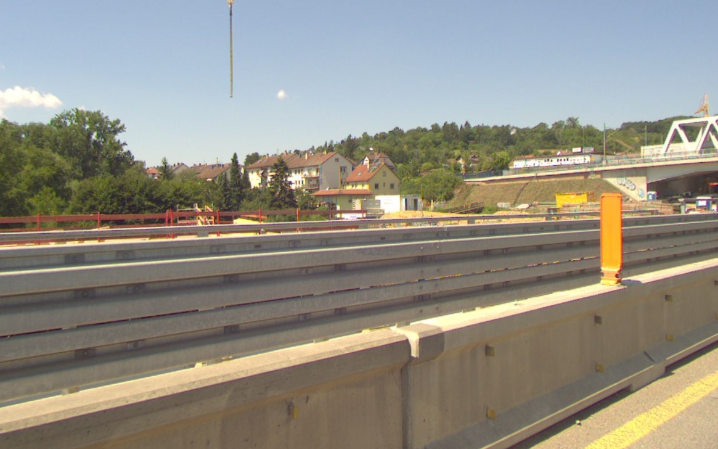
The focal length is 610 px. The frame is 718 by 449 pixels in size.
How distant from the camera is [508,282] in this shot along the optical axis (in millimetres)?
6370

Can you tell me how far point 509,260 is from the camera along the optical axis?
626cm

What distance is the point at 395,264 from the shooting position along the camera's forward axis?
5084 mm

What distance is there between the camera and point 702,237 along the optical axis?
1018cm

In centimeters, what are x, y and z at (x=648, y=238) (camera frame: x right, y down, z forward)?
(383, 16, 876)

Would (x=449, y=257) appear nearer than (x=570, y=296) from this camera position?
Yes

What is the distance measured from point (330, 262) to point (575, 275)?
375 centimetres

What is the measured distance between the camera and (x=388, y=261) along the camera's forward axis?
5099mm

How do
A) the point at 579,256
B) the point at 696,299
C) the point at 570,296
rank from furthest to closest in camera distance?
1. the point at 570,296
2. the point at 579,256
3. the point at 696,299

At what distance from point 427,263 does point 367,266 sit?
71 centimetres

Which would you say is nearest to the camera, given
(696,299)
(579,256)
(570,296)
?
(696,299)

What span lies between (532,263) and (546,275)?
17.9 inches

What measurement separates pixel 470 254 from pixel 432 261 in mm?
618

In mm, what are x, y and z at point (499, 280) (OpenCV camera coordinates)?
(1344, 522, 6211)

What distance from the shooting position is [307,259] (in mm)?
4340

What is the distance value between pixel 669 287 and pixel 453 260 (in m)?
1.92

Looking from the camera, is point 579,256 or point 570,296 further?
point 570,296

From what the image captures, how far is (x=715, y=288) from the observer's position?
22.8 ft

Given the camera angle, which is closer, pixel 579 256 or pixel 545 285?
pixel 545 285

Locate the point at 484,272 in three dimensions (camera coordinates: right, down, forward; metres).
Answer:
(1.15, 0.43, 5.94)

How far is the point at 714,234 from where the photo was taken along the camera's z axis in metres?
10.6

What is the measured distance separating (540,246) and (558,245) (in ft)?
1.23

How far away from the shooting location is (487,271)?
19.7 ft
